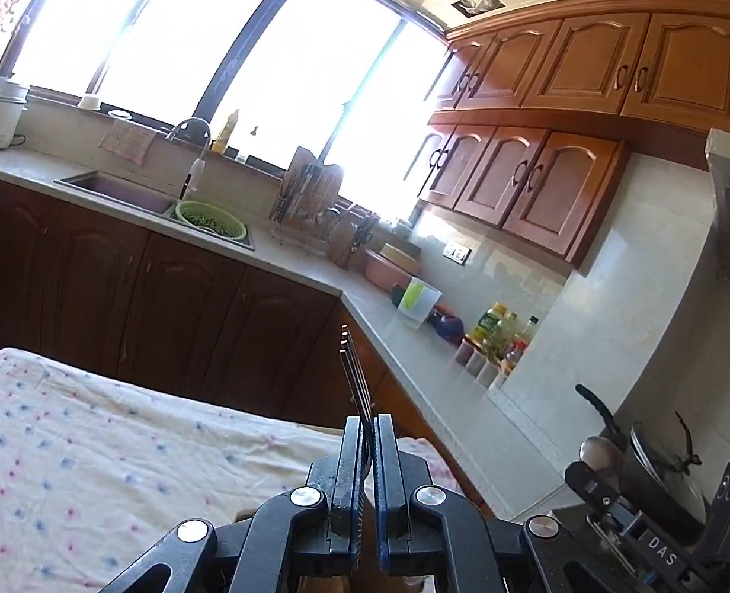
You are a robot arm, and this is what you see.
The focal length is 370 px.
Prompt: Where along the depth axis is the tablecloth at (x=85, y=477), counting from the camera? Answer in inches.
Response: About 10.5 inches

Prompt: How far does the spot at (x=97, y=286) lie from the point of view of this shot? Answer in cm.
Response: About 99.8 centimetres

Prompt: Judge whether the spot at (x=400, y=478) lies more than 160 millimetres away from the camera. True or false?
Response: False

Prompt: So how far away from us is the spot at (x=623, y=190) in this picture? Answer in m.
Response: About 0.820 metres

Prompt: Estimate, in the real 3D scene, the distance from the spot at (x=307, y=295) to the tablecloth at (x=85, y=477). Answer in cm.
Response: About 105.2 centimetres

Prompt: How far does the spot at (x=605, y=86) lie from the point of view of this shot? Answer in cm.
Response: About 75.7 centimetres

